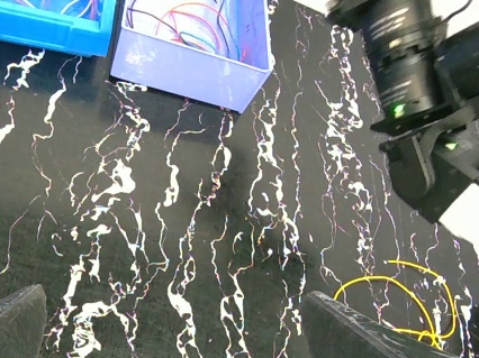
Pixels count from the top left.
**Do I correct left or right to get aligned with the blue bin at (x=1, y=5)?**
I'm going with left.

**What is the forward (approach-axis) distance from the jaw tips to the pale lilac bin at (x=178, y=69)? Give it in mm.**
It's 374 millimeters.

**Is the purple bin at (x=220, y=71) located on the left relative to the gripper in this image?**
No.

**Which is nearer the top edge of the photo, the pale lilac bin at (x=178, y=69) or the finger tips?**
The pale lilac bin at (x=178, y=69) is nearer the top of the photo than the finger tips.

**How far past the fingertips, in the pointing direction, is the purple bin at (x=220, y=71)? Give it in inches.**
Roughly 14.7 inches ahead of the tips.

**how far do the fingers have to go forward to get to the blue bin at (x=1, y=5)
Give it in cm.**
It's 36.2 centimeters.

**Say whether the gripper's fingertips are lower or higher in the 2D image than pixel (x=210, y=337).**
In the 2D image, the gripper's fingertips appear higher than pixel (x=210, y=337).

